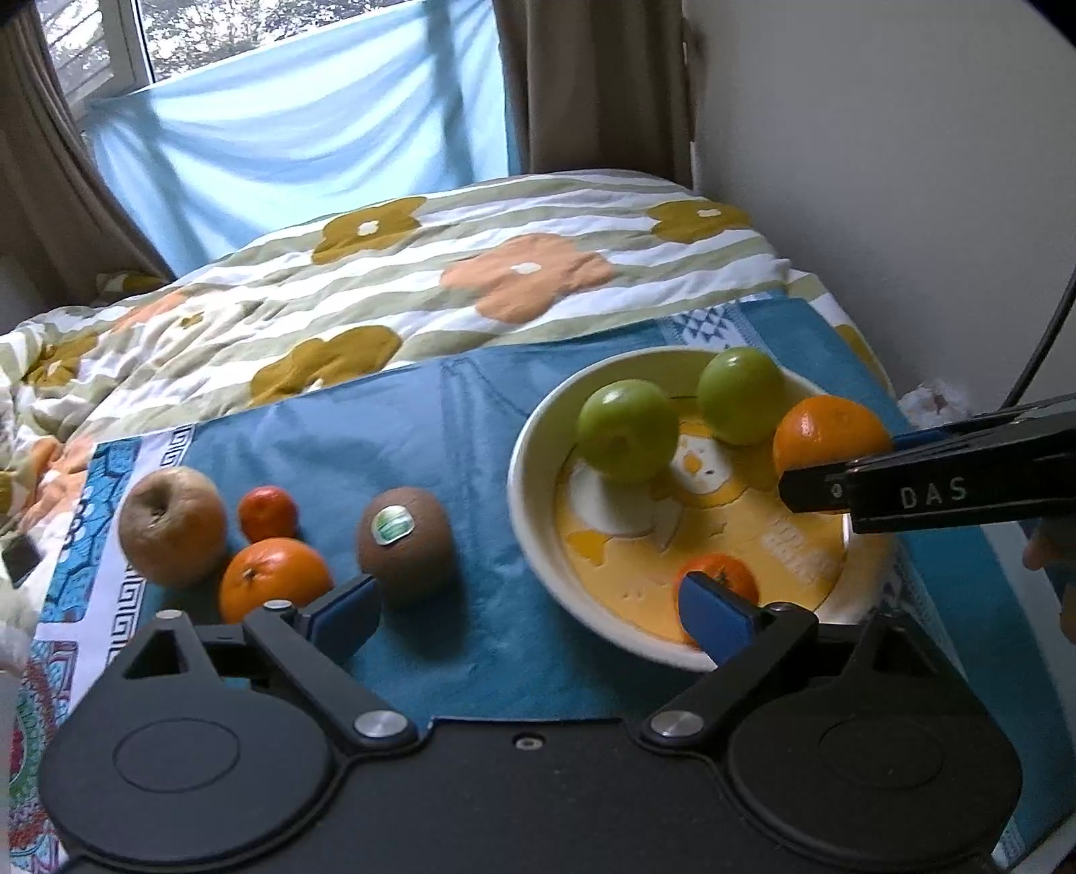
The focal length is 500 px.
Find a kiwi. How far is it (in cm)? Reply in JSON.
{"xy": [404, 545], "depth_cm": 22.1}
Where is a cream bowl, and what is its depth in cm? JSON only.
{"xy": [532, 511], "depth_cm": 23.6}
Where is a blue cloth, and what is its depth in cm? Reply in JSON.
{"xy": [438, 431], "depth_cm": 31.7}
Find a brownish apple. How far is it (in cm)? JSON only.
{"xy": [172, 525], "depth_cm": 21.8}
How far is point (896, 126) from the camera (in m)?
0.526
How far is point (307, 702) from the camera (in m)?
0.067
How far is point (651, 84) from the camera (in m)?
1.081
